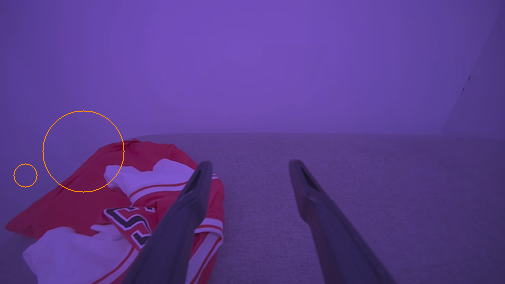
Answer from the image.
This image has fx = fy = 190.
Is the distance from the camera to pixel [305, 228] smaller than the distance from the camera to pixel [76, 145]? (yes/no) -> yes
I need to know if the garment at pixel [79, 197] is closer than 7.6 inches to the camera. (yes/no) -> no
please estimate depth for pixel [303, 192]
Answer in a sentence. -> That's 3.3 inches.
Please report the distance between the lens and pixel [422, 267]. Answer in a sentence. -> It's roughly 7.6 inches from the lens.
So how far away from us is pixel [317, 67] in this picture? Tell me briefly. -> Approximately 21.5 inches.
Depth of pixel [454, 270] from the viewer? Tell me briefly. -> About 7.5 inches from the camera.
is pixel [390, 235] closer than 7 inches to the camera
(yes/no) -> no
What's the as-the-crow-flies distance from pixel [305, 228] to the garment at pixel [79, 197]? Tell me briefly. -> Just about 12.8 inches.
